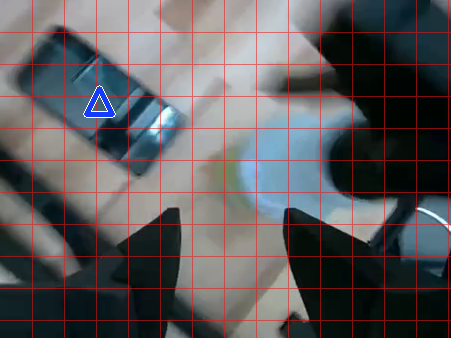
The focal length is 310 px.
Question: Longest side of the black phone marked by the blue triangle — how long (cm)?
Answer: 15.5 centimetres

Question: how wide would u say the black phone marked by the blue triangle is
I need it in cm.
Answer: 7.8 centimetres

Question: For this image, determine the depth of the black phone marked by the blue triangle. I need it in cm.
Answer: 30.4 centimetres

